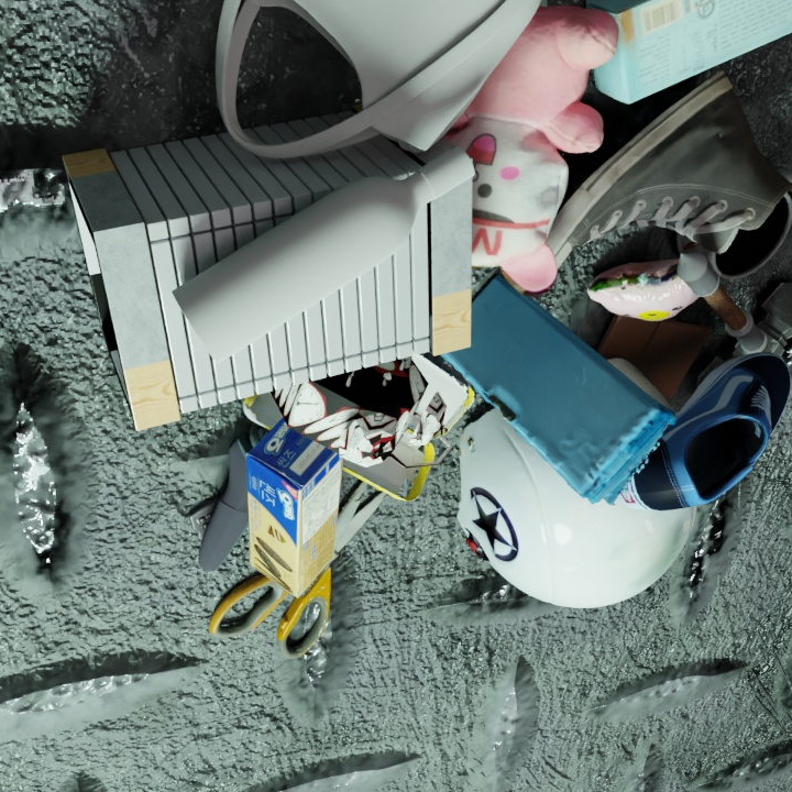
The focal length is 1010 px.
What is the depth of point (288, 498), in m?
0.817
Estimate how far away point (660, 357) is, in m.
0.992
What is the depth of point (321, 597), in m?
0.962
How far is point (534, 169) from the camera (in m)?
0.717
